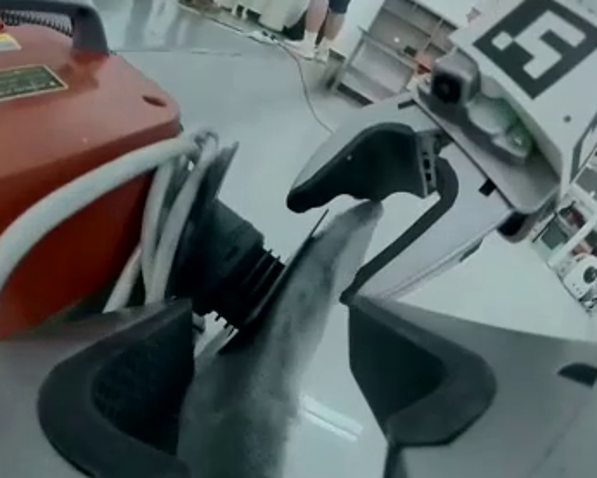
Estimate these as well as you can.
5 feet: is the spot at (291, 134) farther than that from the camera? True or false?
False.
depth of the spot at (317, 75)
About 6.1 feet from the camera.
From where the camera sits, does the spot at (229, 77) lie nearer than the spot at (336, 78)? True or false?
True.
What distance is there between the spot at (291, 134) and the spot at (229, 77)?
My estimate is 1.4 feet.
